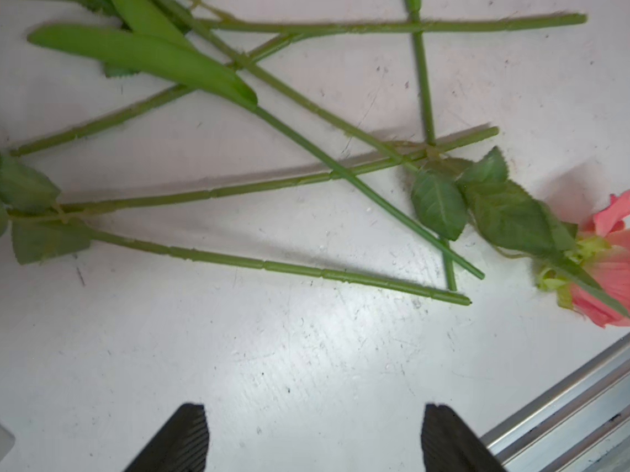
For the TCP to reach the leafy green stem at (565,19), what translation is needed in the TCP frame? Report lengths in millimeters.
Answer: right: 163 mm, up: 87 mm, forward: 203 mm
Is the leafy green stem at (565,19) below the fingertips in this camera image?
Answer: no
